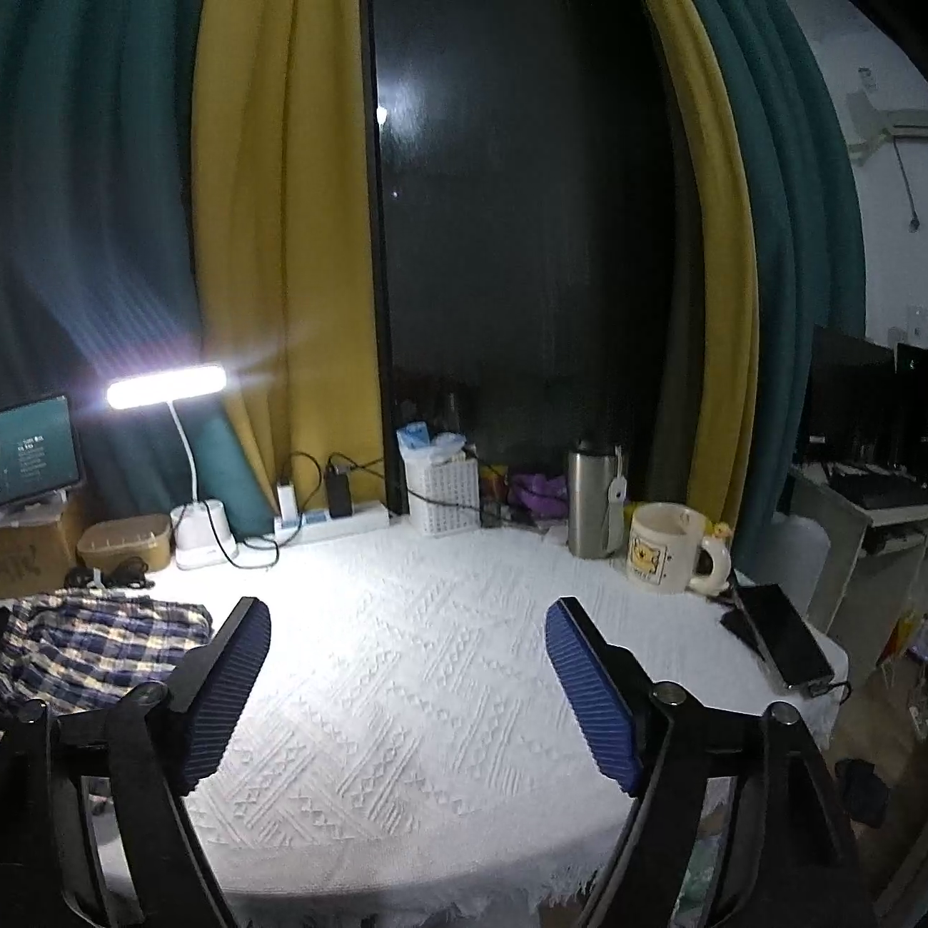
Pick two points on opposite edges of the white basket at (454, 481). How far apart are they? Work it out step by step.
Real span ~ 11.1 cm
Edges: (441, 464), (444, 534)
Apparent span = sqrt((444 - 441)**2 + (534 - 464)**2) = 70 px
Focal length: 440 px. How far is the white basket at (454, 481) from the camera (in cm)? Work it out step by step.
Depth = focal length * real span / apparent span = 440 * 11.1 / 70 = 69.8 cm
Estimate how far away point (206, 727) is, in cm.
7.0
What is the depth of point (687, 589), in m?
0.460
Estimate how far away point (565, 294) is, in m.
0.748
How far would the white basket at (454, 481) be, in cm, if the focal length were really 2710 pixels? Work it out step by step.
Depth = focal length * real span / apparent span = 2710 * 11.1 / 70 = 429.7 cm
